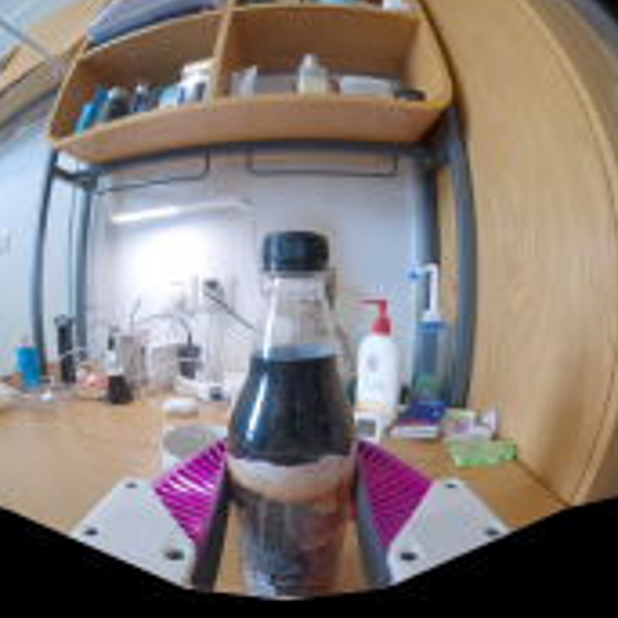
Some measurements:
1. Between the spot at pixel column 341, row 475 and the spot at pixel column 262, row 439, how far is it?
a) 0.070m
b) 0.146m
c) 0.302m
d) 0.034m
d
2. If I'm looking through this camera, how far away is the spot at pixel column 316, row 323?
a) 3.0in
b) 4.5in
b
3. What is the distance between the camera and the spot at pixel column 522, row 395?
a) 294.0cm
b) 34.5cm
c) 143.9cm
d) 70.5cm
b
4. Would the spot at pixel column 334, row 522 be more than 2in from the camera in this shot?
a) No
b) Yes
b
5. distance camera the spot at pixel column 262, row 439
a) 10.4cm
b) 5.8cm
a
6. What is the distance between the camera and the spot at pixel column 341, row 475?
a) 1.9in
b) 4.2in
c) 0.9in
b
